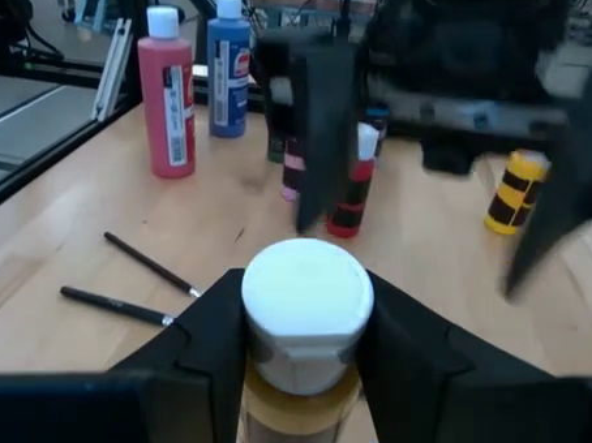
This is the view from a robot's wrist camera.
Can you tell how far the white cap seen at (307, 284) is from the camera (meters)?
0.089 meters, roughly.
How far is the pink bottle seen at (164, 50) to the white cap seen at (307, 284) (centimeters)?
That's roughly 34.6 centimeters.
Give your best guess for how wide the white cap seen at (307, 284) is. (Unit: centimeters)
I'd put it at 2.5 centimeters.
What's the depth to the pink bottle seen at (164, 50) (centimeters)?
The pink bottle seen at (164, 50) sits about 37.8 centimeters away.
